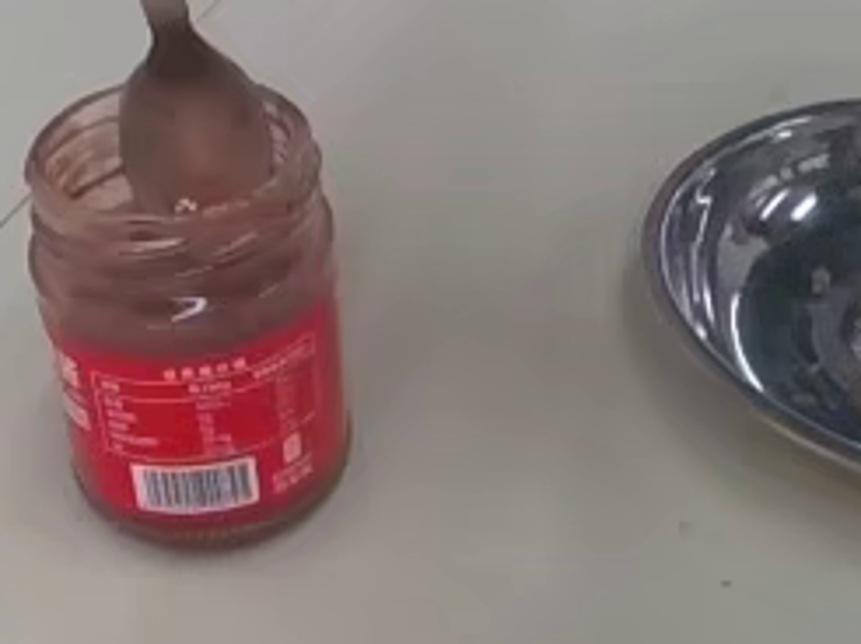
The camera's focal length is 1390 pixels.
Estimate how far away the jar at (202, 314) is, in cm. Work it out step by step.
Actual size ≈ 5.2 cm
Edge pixels: (45, 328), (335, 304)
Size in the image = √((335 − 45)² + (328 − 304)²) = 291 px
Depth = focal length × actual size / size in the image = 1390 × 5.2 / 291 = 24.8 cm
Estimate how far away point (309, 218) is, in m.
0.242
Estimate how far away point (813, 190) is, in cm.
31.9
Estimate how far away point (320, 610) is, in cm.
25.1
